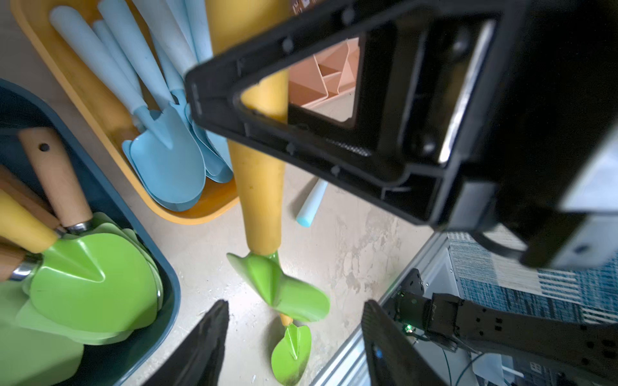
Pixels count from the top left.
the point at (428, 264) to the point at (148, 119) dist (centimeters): 68.7
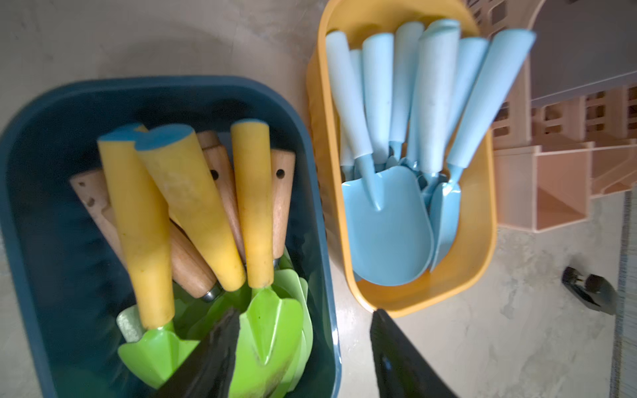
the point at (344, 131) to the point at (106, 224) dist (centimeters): 17.7
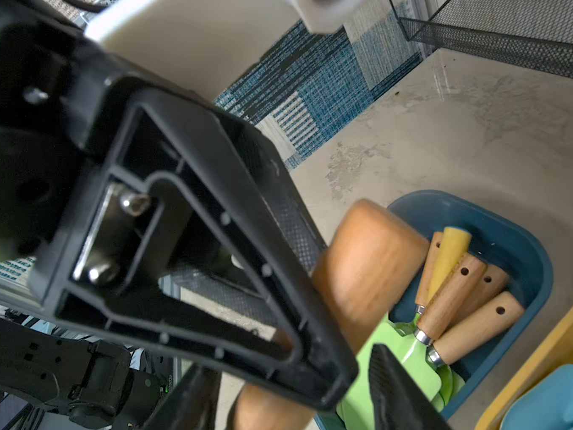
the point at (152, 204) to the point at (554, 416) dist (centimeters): 29.2
